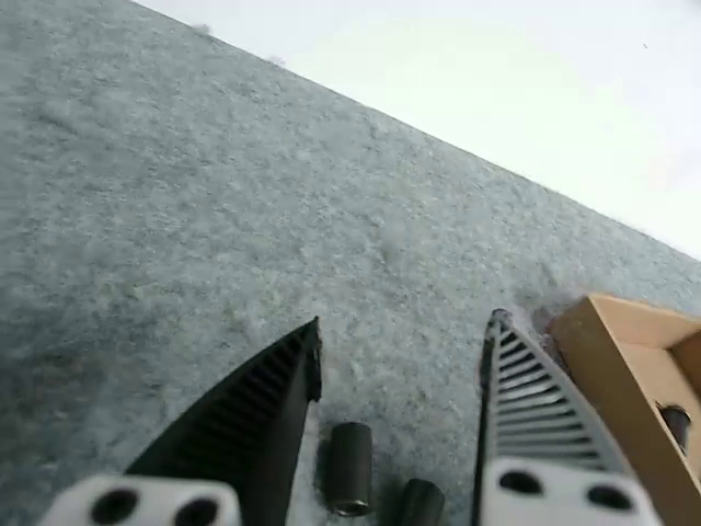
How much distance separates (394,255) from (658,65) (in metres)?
0.304

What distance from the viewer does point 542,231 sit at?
439mm

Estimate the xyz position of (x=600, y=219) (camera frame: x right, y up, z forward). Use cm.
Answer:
(26.2, 4.4, 52.0)

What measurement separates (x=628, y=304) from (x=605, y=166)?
8.17 inches

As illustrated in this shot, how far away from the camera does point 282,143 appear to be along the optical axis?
13.27 inches

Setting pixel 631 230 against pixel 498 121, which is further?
pixel 631 230

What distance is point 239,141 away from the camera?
31.6 centimetres

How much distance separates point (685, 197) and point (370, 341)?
44.9 centimetres

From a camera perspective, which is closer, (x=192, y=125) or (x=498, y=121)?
(x=192, y=125)

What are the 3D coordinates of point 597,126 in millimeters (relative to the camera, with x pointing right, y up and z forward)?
(229, 125, 460)

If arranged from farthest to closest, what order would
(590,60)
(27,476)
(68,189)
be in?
(590,60) > (68,189) > (27,476)

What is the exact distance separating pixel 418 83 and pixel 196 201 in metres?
0.244

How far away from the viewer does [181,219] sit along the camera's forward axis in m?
0.250

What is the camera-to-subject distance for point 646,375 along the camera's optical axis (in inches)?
14.20

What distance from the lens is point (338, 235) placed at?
0.990ft

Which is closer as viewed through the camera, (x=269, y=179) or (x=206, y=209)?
(x=206, y=209)

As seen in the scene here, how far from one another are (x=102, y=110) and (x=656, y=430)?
0.351 m

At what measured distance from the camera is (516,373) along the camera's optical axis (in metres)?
0.103

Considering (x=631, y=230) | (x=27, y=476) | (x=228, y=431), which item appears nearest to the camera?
(x=228, y=431)

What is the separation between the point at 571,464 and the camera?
79mm

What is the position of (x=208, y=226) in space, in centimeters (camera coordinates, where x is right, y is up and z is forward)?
(-7.4, 1.8, 25.6)

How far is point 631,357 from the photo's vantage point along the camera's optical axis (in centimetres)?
36.7

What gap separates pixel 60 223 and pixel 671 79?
48.0 centimetres
